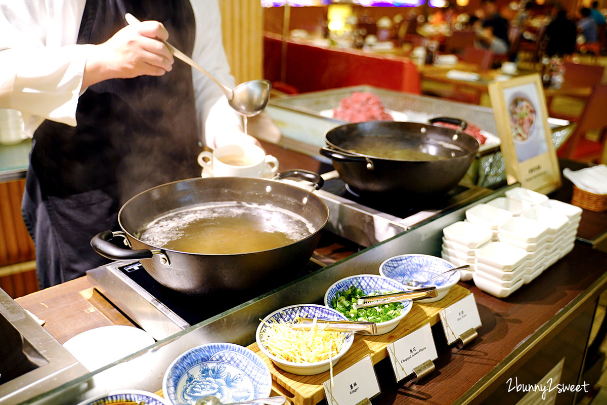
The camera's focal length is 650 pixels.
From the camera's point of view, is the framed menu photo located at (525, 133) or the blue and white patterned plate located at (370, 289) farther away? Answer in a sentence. Between the blue and white patterned plate located at (370, 289) and the framed menu photo located at (525, 133), the one lying at greater depth is the framed menu photo.
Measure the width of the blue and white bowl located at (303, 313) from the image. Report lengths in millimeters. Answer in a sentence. The true width of the blue and white bowl located at (303, 313) is 146 millimeters.
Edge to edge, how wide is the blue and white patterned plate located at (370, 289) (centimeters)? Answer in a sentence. The blue and white patterned plate located at (370, 289) measures 13.4 centimeters across.
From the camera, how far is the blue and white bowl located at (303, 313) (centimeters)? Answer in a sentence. In camera coordinates, the blue and white bowl located at (303, 313) has a depth of 101.5 centimeters.
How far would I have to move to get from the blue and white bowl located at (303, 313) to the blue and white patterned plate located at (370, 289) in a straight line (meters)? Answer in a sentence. The direct distance between the blue and white bowl located at (303, 313) and the blue and white patterned plate located at (370, 289) works out to 0.147 meters.
